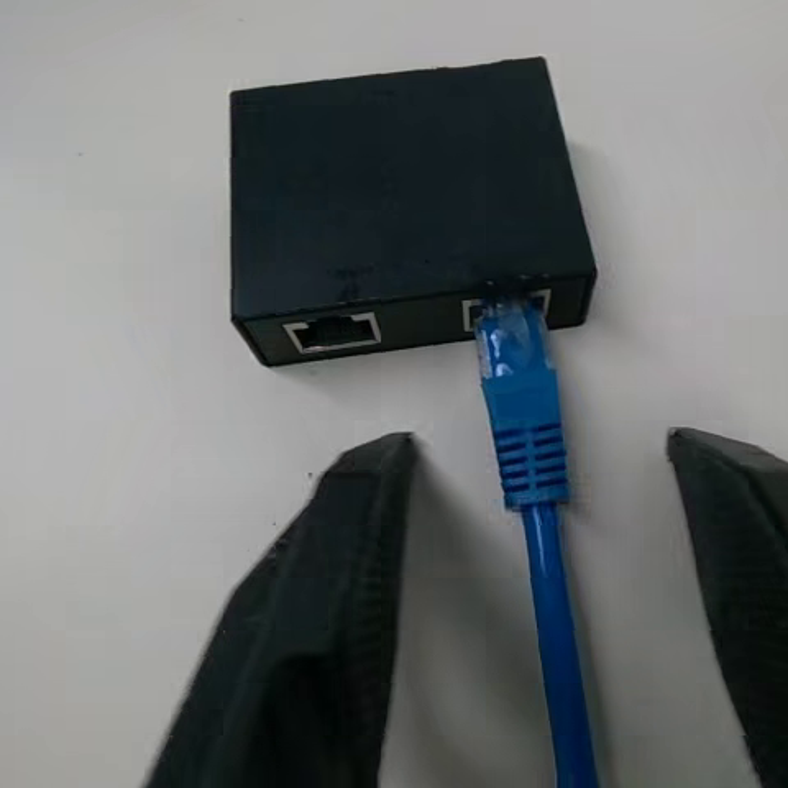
The camera sees the small black box at a depth of 10.2 centimeters.
The real width of the small black box is roughly 5.4 centimeters.
